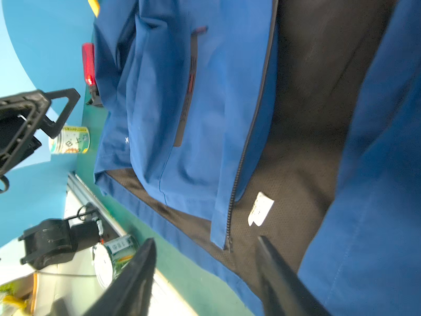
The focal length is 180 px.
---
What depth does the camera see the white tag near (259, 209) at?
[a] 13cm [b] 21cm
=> b
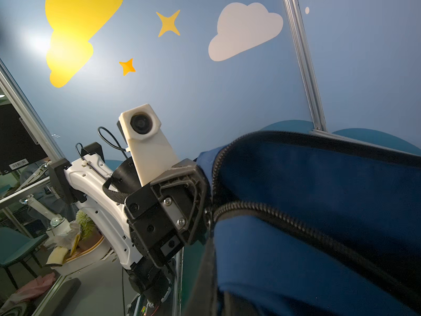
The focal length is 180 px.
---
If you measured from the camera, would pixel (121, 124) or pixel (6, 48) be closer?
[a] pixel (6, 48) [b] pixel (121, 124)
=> b
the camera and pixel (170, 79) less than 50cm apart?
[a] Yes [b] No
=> b
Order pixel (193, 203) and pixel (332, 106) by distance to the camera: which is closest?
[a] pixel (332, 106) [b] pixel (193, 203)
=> b
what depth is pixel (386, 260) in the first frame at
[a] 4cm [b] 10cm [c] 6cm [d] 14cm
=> d
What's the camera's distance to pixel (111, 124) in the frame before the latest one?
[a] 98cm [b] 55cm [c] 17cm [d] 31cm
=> d
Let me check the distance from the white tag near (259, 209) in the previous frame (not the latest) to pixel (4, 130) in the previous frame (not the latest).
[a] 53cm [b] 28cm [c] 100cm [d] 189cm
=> b
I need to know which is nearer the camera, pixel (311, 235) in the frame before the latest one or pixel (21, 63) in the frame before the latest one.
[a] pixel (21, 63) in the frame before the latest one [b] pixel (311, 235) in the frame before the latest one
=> b
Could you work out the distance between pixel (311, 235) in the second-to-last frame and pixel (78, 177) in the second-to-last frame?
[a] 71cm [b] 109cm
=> a
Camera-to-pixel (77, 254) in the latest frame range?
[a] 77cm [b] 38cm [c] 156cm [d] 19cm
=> a
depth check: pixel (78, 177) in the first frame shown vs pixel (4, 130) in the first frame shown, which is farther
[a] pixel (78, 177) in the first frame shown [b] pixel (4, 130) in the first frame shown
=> a
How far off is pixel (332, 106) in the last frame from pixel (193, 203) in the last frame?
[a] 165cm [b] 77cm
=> b
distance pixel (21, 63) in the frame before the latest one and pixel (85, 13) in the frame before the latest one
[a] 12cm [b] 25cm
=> b
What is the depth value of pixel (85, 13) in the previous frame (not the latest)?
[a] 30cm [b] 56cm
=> b
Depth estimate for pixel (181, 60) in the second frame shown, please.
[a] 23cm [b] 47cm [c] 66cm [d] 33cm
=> c
